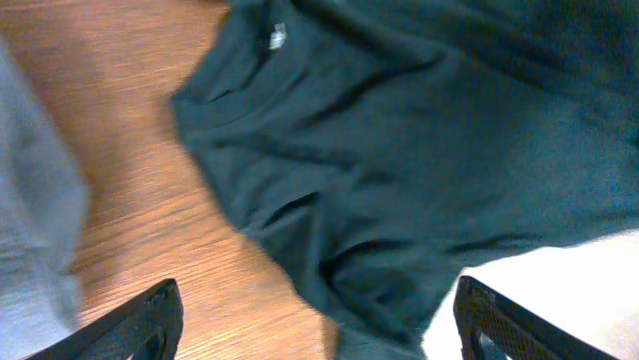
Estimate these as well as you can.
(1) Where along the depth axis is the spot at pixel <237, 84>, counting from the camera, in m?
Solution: 0.216 m.
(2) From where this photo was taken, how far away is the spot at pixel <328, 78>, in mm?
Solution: 231 mm.
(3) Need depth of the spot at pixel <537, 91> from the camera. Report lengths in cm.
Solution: 27.0 cm.
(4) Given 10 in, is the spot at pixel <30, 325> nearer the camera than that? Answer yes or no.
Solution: Yes.
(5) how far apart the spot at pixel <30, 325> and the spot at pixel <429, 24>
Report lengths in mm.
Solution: 305 mm.
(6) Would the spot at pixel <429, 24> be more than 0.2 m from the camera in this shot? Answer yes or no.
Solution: Yes.
